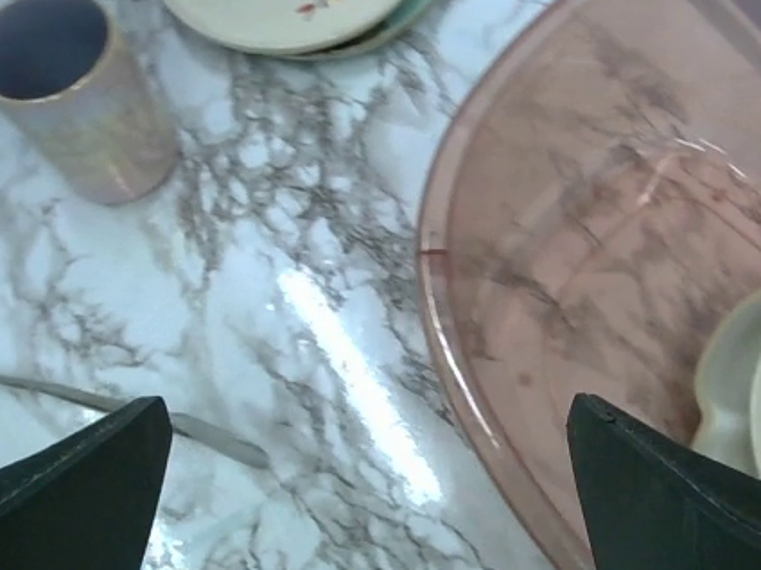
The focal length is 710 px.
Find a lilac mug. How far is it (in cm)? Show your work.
Location: (49, 58)
Opposite edges: (32, 139), (127, 49)
Apparent size = √((127 − 32)² + (139 − 49)²) = 131 px
Real size ≈ 7.8 cm
Distance = focal length × real size / apparent size = 710 × 7.8 / 131 = 42.3 cm
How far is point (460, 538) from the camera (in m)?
0.404
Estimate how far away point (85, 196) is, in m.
0.487
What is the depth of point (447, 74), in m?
0.521
